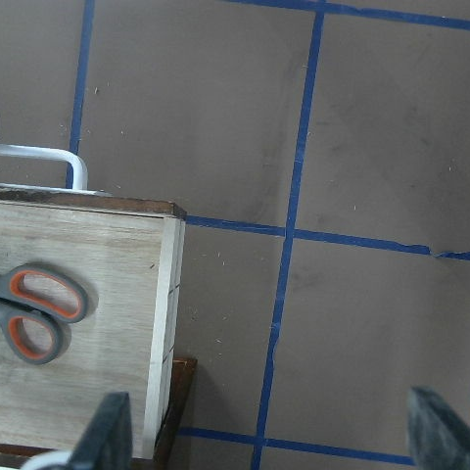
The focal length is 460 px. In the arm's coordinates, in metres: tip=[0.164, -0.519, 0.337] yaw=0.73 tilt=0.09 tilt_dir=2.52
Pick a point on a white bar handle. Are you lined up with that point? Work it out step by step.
White bar handle: at (76, 162)
Where the gripper would land: (252, 284)
Error right in the image ≈ -0.133 m
Error up in the image ≈ 0.115 m
Image right, in the arm's axes = (cos(yaw), sin(yaw)) = (cos(0.73), sin(0.73)) = (0.745, 0.667)
Image up, in the arm's axes = (-sin(yaw), cos(yaw)) = (-0.667, 0.745)
Move = error right · image right + error up · image up = -0.133 · (0.745, 0.667) + 0.115 · (-0.667, 0.745) = (-0.176, -0.003) m
Goal = tip + move = (0.164, -0.519) + (-0.176, -0.003) = (-0.012, -0.522) m
Distance to move = √((-0.176)² + (-0.003)²) = 0.176 m
Lined up (within 0.02 m)? 0.176 ≥ 0.02, so no
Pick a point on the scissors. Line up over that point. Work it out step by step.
Scissors: at (22, 312)
Where the gripper would land: (252, 284)
Error right in the image ≈ -0.190 m
Error up in the image ≈ -0.003 m
Image right, in the arm's axes = (cos(yaw), sin(yaw)) = (cos(0.73), sin(0.73)) = (0.745, 0.667)
Image up, in the arm's axes = (-sin(yaw), cos(yaw)) = (-0.667, 0.745)
Move = error right · image right + error up · image up = -0.190 · (0.745, 0.667) + (-0.003) · (-0.667, 0.745) = (-0.140, -0.129) m
Goal = tip + move = (0.164, -0.519) + (-0.140, -0.129) = (0.024, -0.648) m
Distance to move = √((-0.140)² + (-0.129)²) = 0.190 m
Already lined up (within 0.02 m)? 0.190 ≥ 0.02, so no
